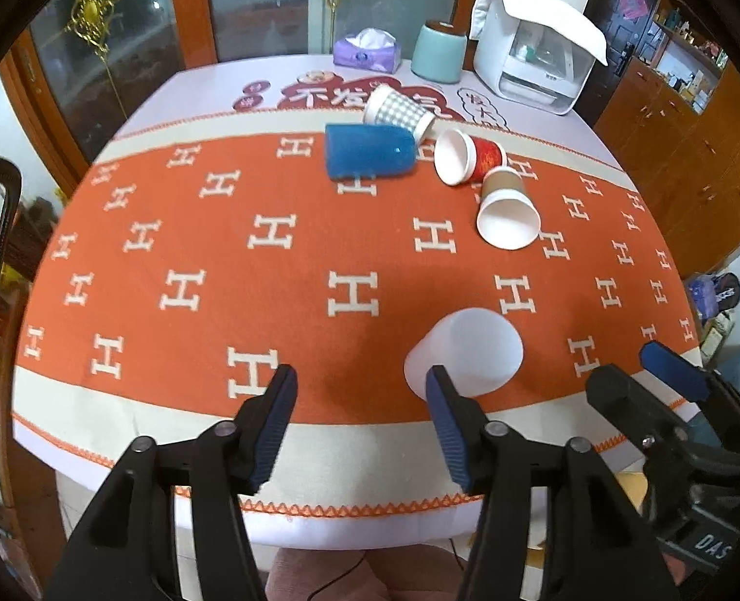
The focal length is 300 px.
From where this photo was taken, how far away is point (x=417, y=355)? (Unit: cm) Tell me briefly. 21.7 centimeters.
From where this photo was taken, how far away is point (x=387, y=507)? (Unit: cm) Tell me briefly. 20.6 centimeters.
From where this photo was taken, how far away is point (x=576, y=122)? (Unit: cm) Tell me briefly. 56.9 centimeters.
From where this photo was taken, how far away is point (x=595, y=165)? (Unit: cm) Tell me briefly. 47.1 centimeters.
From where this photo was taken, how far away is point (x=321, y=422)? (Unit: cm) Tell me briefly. 23.2 centimeters.
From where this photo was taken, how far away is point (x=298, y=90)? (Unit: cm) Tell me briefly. 45.0 centimeters.
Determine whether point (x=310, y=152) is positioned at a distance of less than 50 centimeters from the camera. yes
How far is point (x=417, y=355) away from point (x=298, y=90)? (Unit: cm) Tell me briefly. Looks like 52.2 centimeters.
